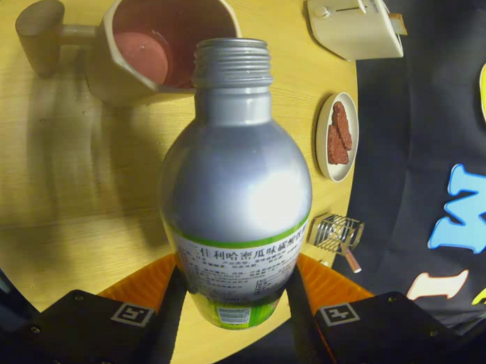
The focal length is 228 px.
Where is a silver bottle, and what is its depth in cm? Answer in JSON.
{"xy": [234, 184], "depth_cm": 7.3}
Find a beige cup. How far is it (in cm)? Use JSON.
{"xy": [161, 41], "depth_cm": 20.7}
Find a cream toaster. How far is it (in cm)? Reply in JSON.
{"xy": [356, 23], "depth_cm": 29.1}
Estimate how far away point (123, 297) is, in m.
0.08
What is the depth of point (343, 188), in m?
0.55
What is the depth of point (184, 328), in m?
0.31
